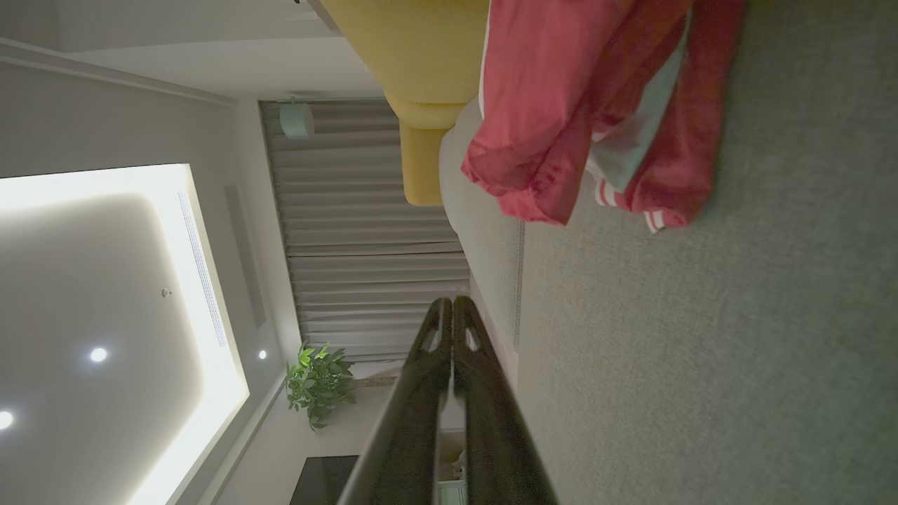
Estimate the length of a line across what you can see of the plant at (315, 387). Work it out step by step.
Actual span ≈ 54.5 cm
Opposite edges: (289, 389), (347, 385)
Apparent span = √((347 − 289)² + (389 − 385)²) = 58 px
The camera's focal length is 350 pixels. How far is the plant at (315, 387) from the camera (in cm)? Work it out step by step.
Depth = focal length × actual span / apparent span = 350 × 54.5 / 58 = 328.9 cm
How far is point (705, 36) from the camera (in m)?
0.12
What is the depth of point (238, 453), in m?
3.01
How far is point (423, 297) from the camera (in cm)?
401.0
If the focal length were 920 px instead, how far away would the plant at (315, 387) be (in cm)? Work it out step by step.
Depth = focal length × actual span / apparent span = 920 × 54.5 / 58 = 864.5 cm
